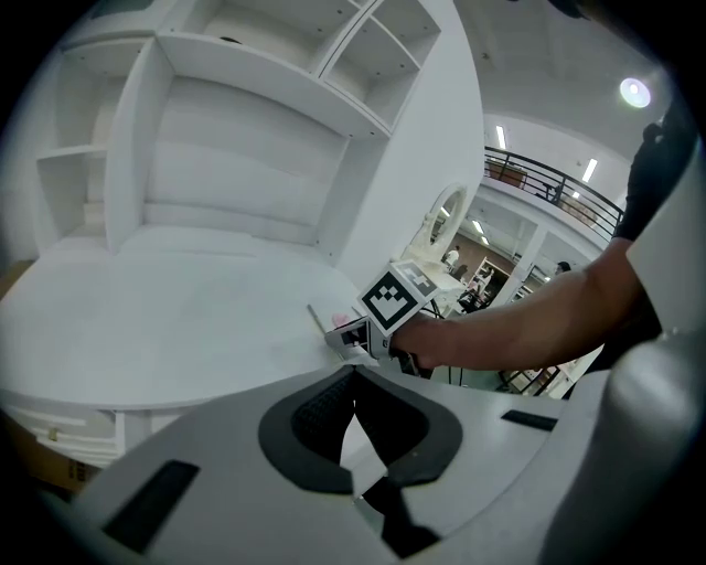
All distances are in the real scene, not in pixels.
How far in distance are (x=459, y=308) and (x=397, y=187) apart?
3.569m

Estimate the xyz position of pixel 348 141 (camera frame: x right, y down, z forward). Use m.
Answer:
(-0.015, -0.604, 0.583)

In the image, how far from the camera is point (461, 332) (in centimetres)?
18.3

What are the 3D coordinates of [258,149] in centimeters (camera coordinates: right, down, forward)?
(-32.0, -46.3, 43.9)

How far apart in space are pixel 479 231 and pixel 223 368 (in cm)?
613.4

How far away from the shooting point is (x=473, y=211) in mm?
4037

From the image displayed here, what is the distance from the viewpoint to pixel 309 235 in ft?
2.433

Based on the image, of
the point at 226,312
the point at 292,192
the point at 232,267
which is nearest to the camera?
the point at 226,312

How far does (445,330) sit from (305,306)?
29.1 centimetres

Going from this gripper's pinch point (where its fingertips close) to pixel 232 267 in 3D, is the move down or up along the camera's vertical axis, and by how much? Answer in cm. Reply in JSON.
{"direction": "up", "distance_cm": 9.5}

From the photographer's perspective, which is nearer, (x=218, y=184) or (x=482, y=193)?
(x=218, y=184)

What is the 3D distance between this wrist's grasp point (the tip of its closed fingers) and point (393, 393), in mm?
45

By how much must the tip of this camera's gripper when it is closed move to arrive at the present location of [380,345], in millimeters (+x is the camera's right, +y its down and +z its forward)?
(30, 30, 104)

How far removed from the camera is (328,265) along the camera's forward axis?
2.116 feet

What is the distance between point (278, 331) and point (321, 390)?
0.802 ft

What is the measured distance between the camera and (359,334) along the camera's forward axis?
0.246 metres

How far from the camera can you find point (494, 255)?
4.352 m

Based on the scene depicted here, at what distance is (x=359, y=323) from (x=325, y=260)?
1.547 feet

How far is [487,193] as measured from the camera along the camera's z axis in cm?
282.4

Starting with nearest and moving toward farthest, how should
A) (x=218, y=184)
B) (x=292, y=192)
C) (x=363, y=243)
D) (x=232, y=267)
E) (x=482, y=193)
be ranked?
(x=232, y=267)
(x=218, y=184)
(x=292, y=192)
(x=363, y=243)
(x=482, y=193)

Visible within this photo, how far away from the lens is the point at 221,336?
0.219 metres

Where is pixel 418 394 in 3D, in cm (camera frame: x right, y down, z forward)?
(2.9, 4.9, 6.3)

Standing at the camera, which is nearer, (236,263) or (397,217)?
(236,263)

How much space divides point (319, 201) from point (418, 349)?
2.306 ft

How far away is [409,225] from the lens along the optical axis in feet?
3.852

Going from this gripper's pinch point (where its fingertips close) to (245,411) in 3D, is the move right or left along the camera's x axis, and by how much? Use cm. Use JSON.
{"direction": "left", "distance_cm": 4.9}

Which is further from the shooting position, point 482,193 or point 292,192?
point 482,193
